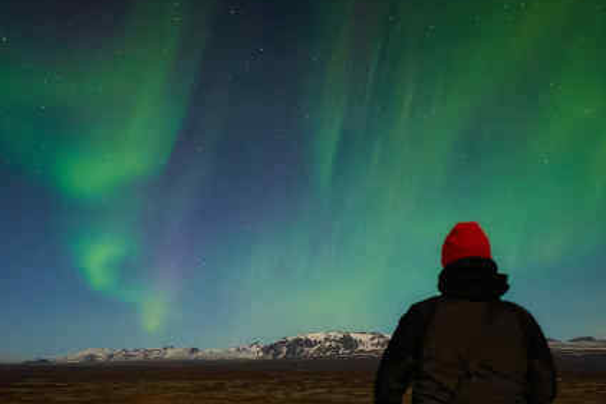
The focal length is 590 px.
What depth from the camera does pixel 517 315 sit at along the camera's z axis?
225cm

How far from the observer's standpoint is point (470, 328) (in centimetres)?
213

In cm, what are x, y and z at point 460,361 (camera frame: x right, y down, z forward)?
(59, 60, 211)

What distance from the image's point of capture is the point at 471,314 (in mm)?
2155

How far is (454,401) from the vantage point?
2.12 m

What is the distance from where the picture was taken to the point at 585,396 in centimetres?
6541

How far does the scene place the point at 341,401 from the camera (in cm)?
6489

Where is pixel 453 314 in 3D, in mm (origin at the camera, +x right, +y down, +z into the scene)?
(574, 434, 2164)

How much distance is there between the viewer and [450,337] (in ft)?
6.98

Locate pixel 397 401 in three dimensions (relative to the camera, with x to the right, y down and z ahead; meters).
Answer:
(0.38, 0.79, 2.26)

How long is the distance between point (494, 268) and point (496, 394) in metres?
0.48

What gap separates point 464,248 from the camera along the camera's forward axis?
226 cm

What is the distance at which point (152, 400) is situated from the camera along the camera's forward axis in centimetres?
6953
